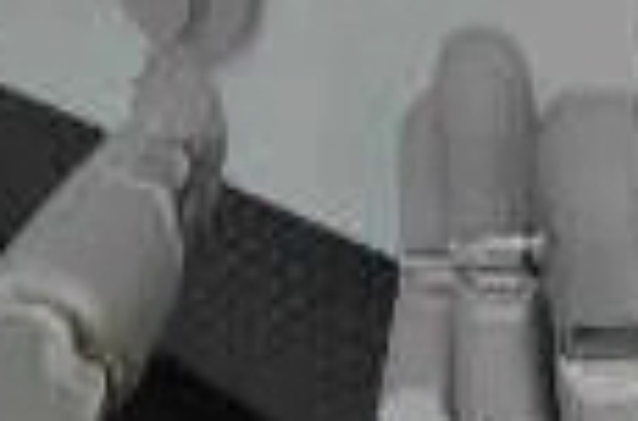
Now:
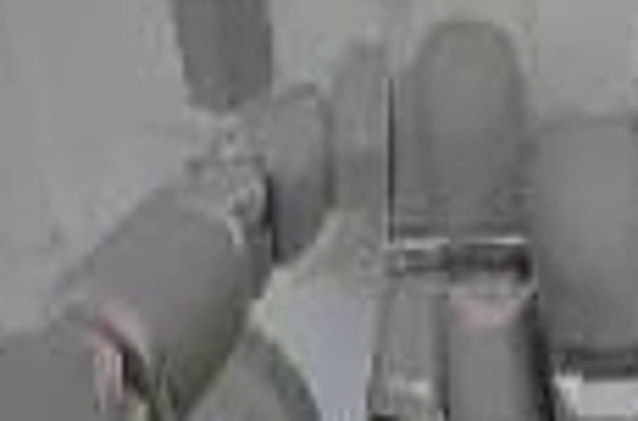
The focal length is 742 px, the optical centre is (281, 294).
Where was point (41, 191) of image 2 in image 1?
out of view
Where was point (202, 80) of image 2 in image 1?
out of view
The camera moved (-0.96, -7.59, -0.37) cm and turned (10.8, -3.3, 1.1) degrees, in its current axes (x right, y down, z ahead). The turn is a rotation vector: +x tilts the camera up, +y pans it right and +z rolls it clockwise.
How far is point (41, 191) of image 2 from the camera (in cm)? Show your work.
Same point in image 1: out of view, so can't triangulate
Estimated depth: about 25.8 cm
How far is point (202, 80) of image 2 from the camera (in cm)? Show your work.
Same point in image 1: out of view, so can't triangulate
Estimated depth: about 15.1 cm
